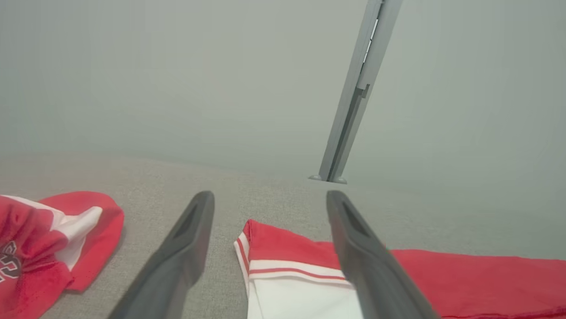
> How much more distant from the viewpoint is the spot at 219,111 than the spot at 465,228?
1) 18 inches
2) 47 inches
3) 29 inches
4) 11 inches
4) 11 inches
> Which would the camera see as farther away: the spot at 376,259 or the spot at 269,119?
1) the spot at 269,119
2) the spot at 376,259
1) the spot at 269,119
> Give me the depth of the spot at 381,139.
1) 30 inches
2) 46 inches
3) 20 inches
4) 13 inches
1) 30 inches
> Estimate depth: the spot at 171,116.
1) 7 inches
2) 13 inches
3) 27 inches
3) 27 inches
> How long would a straight line from the spot at 219,111 to the spot at 381,139 be?
1) 32 inches
2) 17 inches
3) 62 inches
2) 17 inches
> Need depth of the spot at 89,307 from the camera.
1) 4 inches
2) 8 inches
2) 8 inches
> Distance between the spot at 269,119 and the spot at 465,228 please
1) 37 inches
2) 19 inches
2) 19 inches
